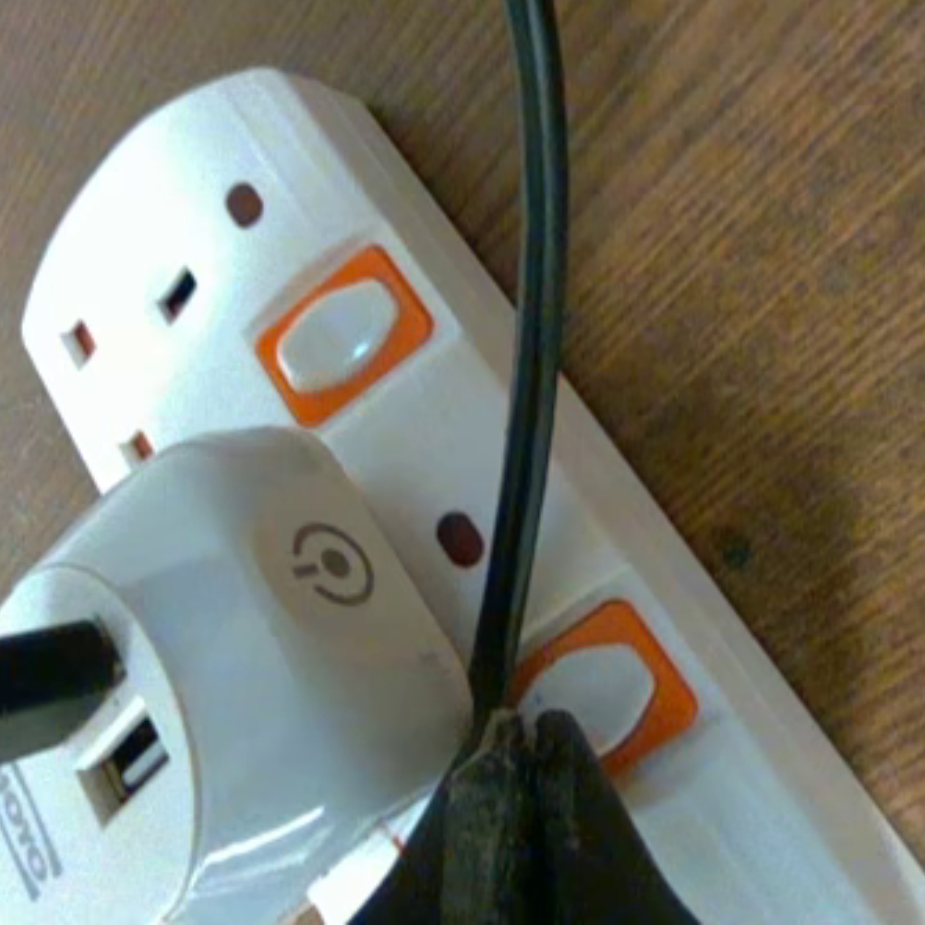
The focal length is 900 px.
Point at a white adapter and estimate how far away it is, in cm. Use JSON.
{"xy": [275, 729], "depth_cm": 7.9}
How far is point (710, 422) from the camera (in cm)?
11.4
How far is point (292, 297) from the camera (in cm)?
11.9
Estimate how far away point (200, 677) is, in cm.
7.9
